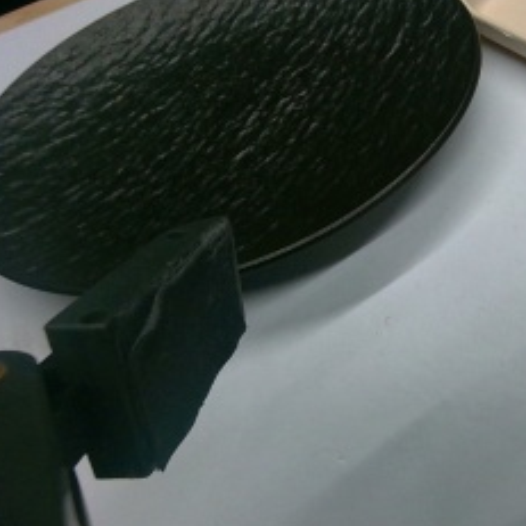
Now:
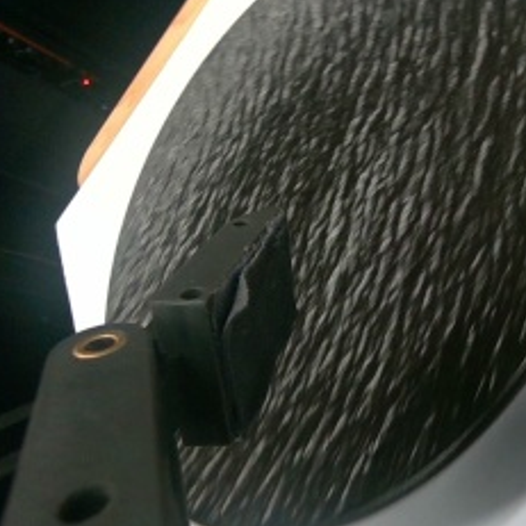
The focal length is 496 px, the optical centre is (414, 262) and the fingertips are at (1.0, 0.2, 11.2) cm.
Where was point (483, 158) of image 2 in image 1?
[382, 101]
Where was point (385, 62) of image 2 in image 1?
[321, 41]
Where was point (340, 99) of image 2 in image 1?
[277, 53]
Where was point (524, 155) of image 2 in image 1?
[410, 101]
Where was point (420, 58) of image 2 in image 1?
[349, 43]
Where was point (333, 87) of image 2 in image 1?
[272, 45]
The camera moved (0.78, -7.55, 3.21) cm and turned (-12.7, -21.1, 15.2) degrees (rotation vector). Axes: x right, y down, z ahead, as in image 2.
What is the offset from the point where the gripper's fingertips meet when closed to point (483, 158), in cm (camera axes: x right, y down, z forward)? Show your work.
Match in image 1: (382, 101)
Lens distortion: small
Without the rotation = (382, 101) rotated by (12.7, 21.1, -15.2) degrees = (510, -49)
Disparity in y = -49 - 158 = -207 px
Pixels from centre = -49 - 262 = -311 px
Depth = (focal length * move down - pixels from centre * move ahead) / disparity = (496 * (-7.55) - (-311) * 3.21) / (-207) = (-3744.8 - (-998.31)) / (-207) = -2746.49 / (-207) = 13.3 cm
Right of the camera = (x - centre x) * depth / focal length = (483 - 414) * 13.3 / 496 = 1.9 cm
Down from the camera = (y - centre y) * depth / focal length = (158 - 262) * 13.3 / 496 = -2.8 cm
From the fingertips = (right, down, depth) - fingertips = (1.9, -2.8, 13.3) - (1.0, 0.2, 11.2) = (0.9, -3.0, 2.1) cm
Between the fingers? no
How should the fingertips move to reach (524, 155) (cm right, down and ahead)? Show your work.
Match in image 1: (410, 101)
Lens distortion: small
Without the rotation = (410, 101) rotated by (12.7, 21.1, -15.2) degrees = (542, -64)
Disparity in y = -64 - 155 = -219 px
Pixels from centre = -64 - 262 = -326 px
Depth = (focal length * move down - pixels from centre * move ahead) / disparity = (496 * (-7.55) - (-326) * 3.21) / (-219) = (-3744.8 - (-1046.46)) / (-219) = -2698.34 / (-219) = 12.3 cm
Right of the camera = (x - centre x) * depth / focal length = (524 - 414) * 12.3 / 496 = 2.7 cm
Down from the camera = (y - centre y) * depth / focal length = (155 - 262) * 12.3 / 496 = -2.7 cm
From the fingertips = (right, down, depth) - fingertips = (2.7, -2.7, 12.3) - (1.0, 0.2, 11.2) = (1.7, -2.9, 1.1) cm
Between the fingers? no
